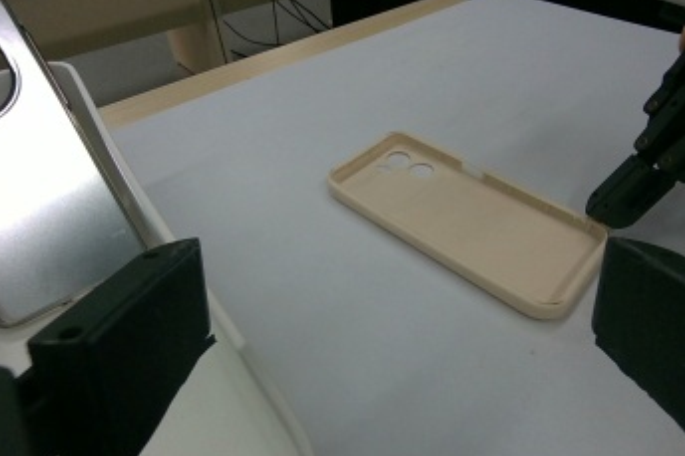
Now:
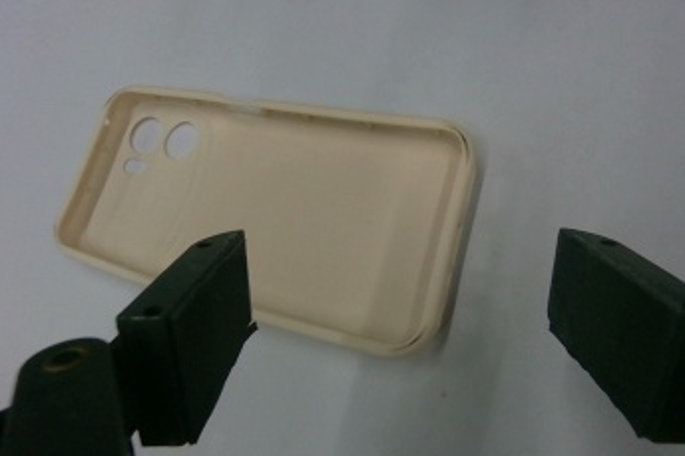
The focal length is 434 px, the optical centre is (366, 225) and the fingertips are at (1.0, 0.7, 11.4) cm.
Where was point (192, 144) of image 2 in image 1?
[427, 175]
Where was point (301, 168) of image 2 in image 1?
[494, 211]
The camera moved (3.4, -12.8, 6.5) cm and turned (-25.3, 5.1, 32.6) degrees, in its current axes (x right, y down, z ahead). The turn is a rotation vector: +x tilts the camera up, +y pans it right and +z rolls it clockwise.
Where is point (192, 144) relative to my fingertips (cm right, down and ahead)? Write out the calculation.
Same point in image 1: (427, 175)
Lens distortion: small
With the camera's turn undone = (427, 175) rotated by (25.3, -5.1, -32.6) degrees = (294, -52)
Parallax in y = -52 - 144 = -196 px
Pixels from centre = -52 - 225 = -277 px
Depth = (focal length × move down - pixels from centre × move ahead) / parallax = (434 × (-12.8) - (-277) × 6.5) / (-196) = (-5555.2 - (-1800.5)) / (-196) = -3754.7 / (-196) = 19.2 cm
Right of the camera = (x - centre x) × depth / focal length = (192 - 366) × 19.2 / 434 = -7.7 cm
Down from the camera = (y - centre y) × depth / focal length = (144 - 225) × 19.2 / 434 = -3.6 cm
Offset = (right, down, depth) - fingertips = (-7.7, -3.6, 19.2) - (1.0, 0.7, 11.4) = (-8.7, -4.3, 7.8) cm
Between the fingers? no
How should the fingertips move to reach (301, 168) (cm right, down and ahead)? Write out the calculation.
Same point in image 1: (494, 211)
Lens distortion: small
With the camera's turn undone = (494, 211) rotated by (25.3, -5.1, -32.6) degrees = (381, -53)
Parallax in y = -53 - 168 = -221 px
Pixels from centre = -53 - 225 = -278 px
Depth = (focal length × move down - pixels from centre × move ahead) / parallax = (434 × (-12.8) - (-278) × 6.5) / (-221) = (-5555.2 - (-1807)) / (-221) = -3748.2 / (-221) = 17.0 cm
Right of the camera = (x - centre x) × depth / focal length = (301 - 366) × 17.0 / 434 = -2.5 cm
Down from the camera = (y - centre y) × depth / focal length = (168 - 225) × 17.0 / 434 = -2.2 cm
Offset = (right, down, depth) - fingertips = (-2.5, -2.2, 17.0) - (1.0, 0.7, 11.4) = (-3.5, -2.9, 5.6) cm
Between the fingers? no
